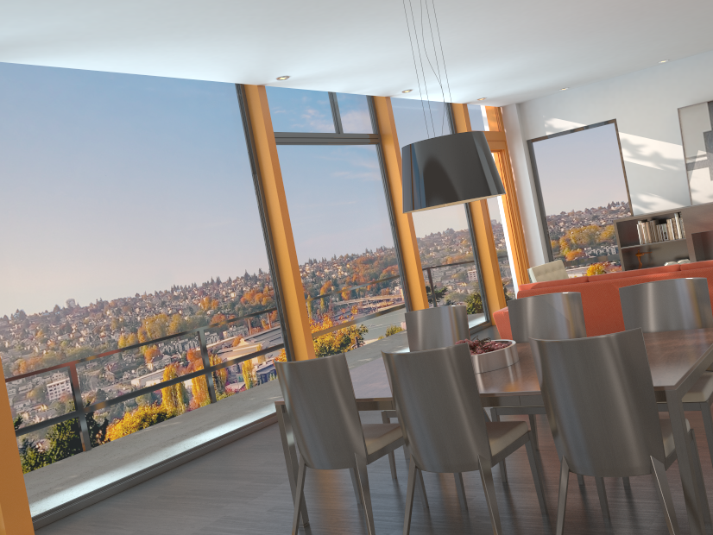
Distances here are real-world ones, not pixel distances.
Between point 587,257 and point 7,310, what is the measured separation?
850cm

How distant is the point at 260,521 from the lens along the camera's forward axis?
4.50m

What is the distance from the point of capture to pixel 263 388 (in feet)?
23.3

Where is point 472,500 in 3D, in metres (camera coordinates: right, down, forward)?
(0.63, 1.26, 4.18)

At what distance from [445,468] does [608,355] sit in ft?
3.24

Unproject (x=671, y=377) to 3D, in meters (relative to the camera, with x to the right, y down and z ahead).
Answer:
(1.29, 0.45, 3.11)

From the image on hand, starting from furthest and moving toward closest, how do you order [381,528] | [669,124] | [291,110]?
[669,124], [291,110], [381,528]

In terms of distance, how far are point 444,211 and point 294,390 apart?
667 centimetres

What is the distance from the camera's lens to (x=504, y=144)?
38.0 ft

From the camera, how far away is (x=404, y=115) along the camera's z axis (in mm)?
9726

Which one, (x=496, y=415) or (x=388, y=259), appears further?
(x=388, y=259)

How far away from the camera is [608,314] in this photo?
21.1 ft

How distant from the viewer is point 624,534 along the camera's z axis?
11.1 feet

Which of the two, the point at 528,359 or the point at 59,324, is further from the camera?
the point at 59,324

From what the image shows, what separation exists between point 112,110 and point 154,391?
2.27m

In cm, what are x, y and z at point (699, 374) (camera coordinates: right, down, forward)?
(149, 46, 330)

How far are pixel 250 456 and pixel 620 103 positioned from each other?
760 cm

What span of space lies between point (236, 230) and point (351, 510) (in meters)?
3.38

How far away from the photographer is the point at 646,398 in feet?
9.68

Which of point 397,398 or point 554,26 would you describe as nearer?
point 397,398

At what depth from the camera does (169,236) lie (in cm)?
646

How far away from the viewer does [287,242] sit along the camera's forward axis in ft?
24.1

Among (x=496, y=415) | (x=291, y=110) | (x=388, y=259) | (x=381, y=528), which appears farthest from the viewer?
(x=388, y=259)
